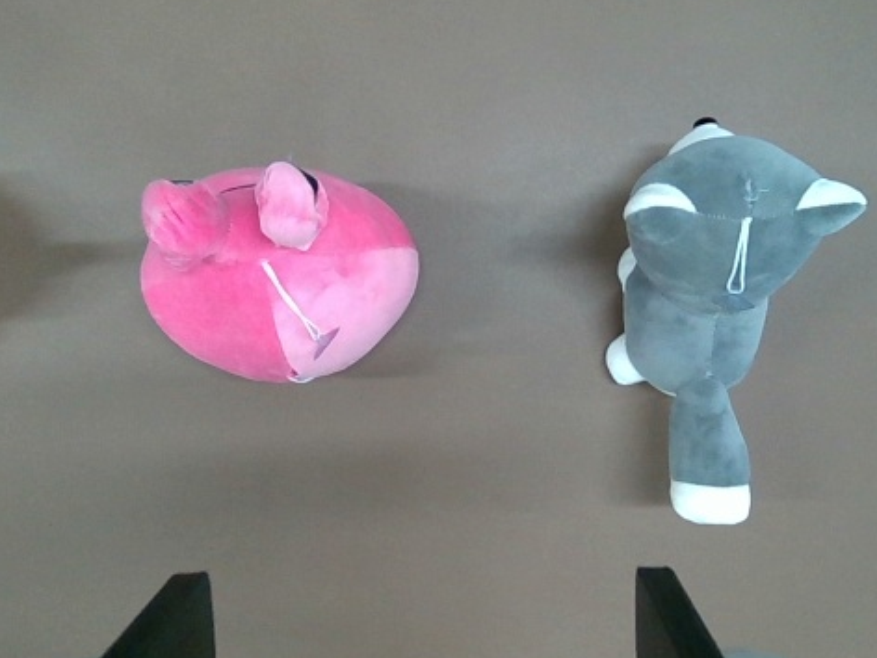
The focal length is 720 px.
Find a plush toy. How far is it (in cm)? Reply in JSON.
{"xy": [279, 270], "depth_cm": 42.4}
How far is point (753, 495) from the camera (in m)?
0.58
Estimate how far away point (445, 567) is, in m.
0.59
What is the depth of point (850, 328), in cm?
57.1
